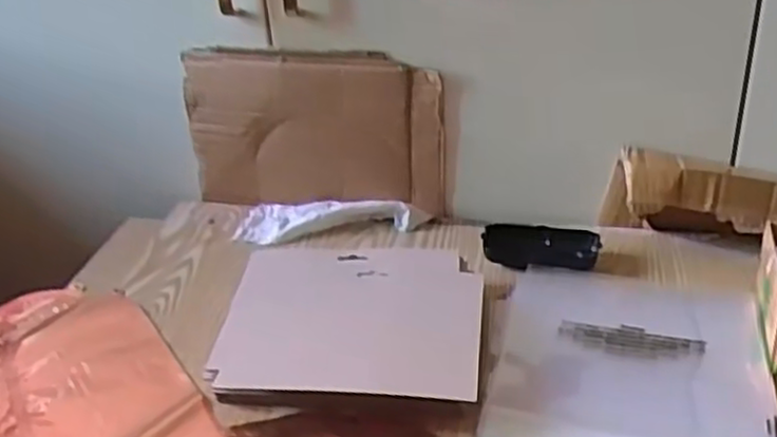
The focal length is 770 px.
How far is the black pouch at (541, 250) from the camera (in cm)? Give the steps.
Endpoints: (482, 245), (599, 252)
Real size ≈ 11.6 cm
Size in pixels = sqrt((599 - 482)^2 + (252 - 245)^2) = 117 px
Depth = focal length * real size / size in pixels = 770 * 11.6 / 117 = 76.3 cm
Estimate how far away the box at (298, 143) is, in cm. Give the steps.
Endpoints: (188, 127), (445, 132)
Real size ≈ 27.4 cm
Size in pixels = sqrt((445 - 188)^2 + (132 - 127)^2) = 257 px
Depth = focal length * real size / size in pixels = 770 * 27.4 / 257 = 82.1 cm
